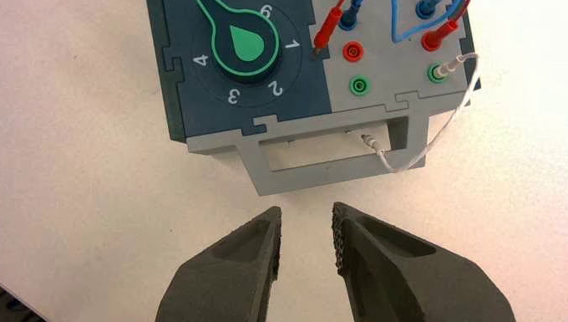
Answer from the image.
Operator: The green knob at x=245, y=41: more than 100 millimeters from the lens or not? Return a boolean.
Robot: true
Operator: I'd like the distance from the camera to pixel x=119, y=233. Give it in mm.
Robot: Approximately 313 millimeters.
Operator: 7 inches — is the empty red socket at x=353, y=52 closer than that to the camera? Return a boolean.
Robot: false
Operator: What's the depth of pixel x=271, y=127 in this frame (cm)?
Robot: I'd estimate 23.4 centimeters.
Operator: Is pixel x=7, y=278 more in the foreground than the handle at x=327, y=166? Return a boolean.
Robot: false
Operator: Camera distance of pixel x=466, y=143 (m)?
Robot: Around 0.331 meters.
